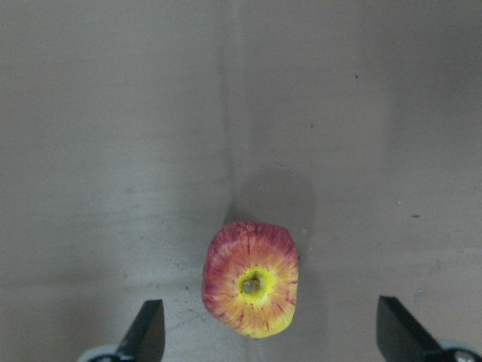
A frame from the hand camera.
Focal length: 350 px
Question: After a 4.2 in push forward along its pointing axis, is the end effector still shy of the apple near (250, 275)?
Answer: no

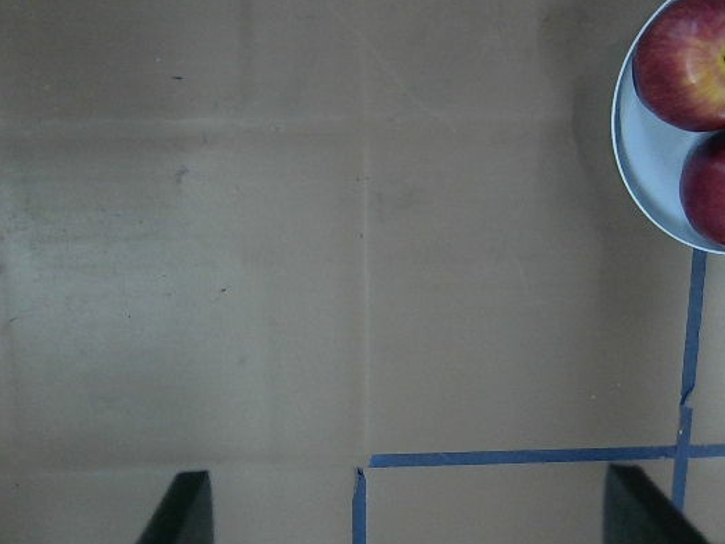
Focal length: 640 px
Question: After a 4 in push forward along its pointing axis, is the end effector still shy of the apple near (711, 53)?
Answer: yes

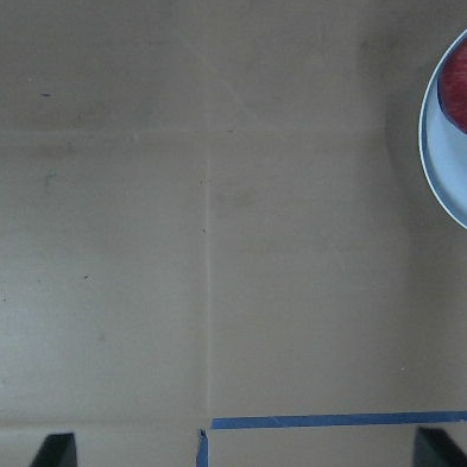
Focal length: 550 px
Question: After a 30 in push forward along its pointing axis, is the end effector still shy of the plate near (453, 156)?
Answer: no

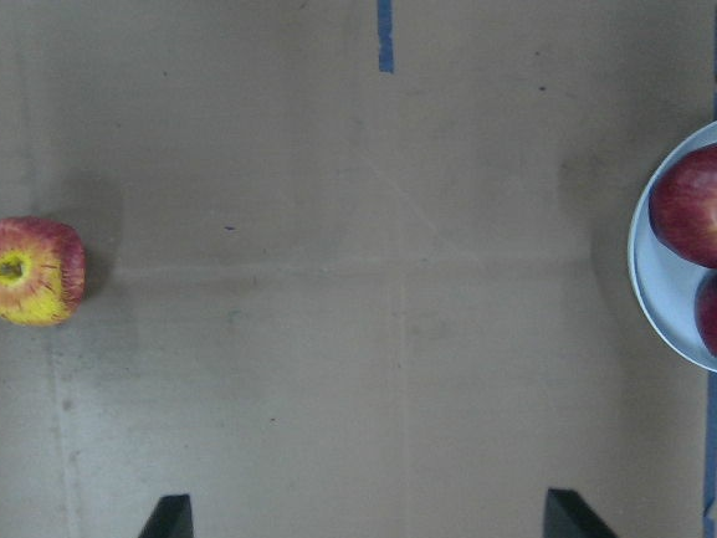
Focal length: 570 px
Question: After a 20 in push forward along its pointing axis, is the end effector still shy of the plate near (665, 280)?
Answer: no

